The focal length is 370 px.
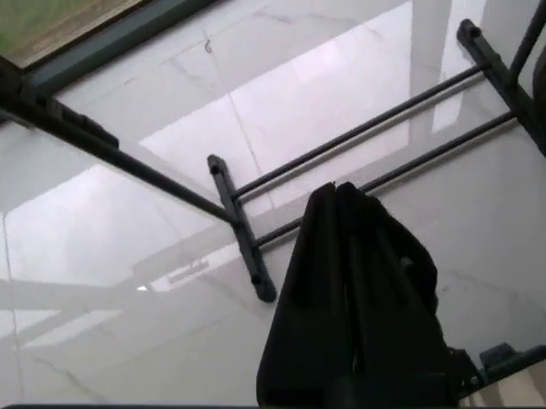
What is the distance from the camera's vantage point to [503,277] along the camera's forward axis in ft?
2.458

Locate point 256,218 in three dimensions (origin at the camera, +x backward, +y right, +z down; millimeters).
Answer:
(-954, -41, 36)

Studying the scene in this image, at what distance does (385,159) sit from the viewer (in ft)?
2.882

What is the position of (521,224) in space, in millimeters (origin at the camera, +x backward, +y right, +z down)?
(-762, 536, 43)

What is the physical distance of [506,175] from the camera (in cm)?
79.1

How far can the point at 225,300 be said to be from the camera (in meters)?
0.917

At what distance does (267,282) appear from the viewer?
2.881 ft

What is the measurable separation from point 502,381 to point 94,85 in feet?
4.194

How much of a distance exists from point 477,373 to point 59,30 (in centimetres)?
130.5

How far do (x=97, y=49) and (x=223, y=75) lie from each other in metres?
0.392

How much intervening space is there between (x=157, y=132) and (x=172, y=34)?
31.9 cm

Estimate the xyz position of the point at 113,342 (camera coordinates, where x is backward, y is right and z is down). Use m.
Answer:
(-0.974, -0.404, 0.351)

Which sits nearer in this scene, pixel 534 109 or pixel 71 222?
pixel 534 109

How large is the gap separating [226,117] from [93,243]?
50.4cm

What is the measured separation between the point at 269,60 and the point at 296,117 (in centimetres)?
20.0

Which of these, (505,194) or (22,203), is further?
(22,203)

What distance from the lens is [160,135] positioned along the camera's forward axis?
3.587 ft

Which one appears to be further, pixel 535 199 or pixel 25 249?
pixel 25 249

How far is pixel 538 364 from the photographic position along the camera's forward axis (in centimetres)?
49.8

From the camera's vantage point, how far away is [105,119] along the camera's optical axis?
115.2 cm

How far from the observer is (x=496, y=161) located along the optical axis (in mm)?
804
